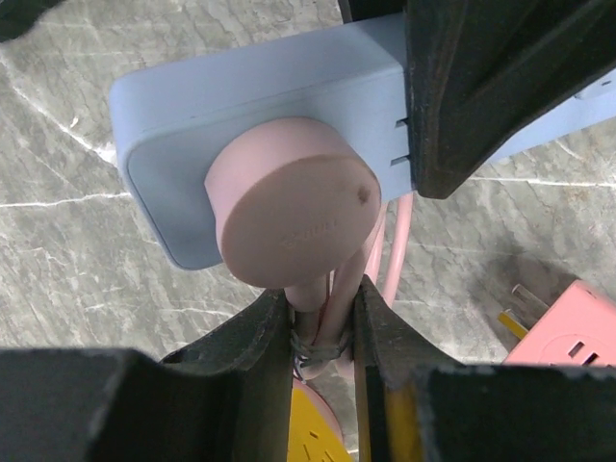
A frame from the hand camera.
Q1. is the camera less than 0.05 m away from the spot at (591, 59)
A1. No

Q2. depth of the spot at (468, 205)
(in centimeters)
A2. Maybe 22.0 cm.

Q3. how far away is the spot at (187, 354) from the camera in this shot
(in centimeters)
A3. Looks like 7.9 cm.

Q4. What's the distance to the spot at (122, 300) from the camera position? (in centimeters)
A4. The depth is 29.5 cm.

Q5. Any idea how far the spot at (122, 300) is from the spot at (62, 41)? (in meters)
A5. Around 0.170 m.

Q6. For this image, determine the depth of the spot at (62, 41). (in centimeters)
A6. It's 27.4 cm away.

